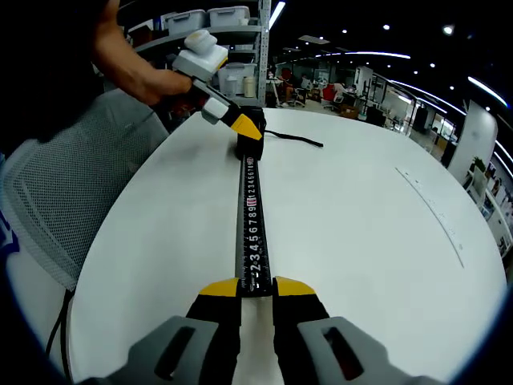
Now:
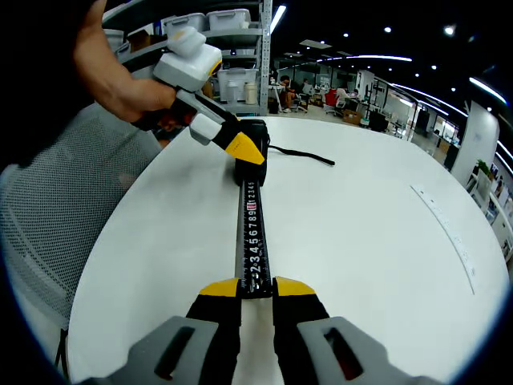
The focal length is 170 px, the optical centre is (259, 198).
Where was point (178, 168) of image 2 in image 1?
[185, 149]
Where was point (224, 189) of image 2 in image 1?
[227, 163]
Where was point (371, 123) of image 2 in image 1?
[368, 119]
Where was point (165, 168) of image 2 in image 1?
[173, 149]
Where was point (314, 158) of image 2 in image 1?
[306, 141]
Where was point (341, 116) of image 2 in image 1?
[339, 111]
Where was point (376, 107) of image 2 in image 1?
[374, 102]
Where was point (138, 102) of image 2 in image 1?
[160, 87]
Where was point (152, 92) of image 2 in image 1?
[172, 79]
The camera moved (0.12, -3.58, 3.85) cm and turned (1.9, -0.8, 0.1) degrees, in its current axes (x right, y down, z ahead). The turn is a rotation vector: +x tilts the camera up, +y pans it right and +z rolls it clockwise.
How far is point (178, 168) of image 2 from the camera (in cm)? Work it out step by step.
Match in image 1: (185, 149)
Lens distortion: too large to triangulate
Depth ≈ 27.9 cm
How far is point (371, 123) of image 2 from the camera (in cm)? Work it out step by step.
Match in image 1: (368, 119)
Lens distortion: too large to triangulate
Depth ≈ 350.6 cm
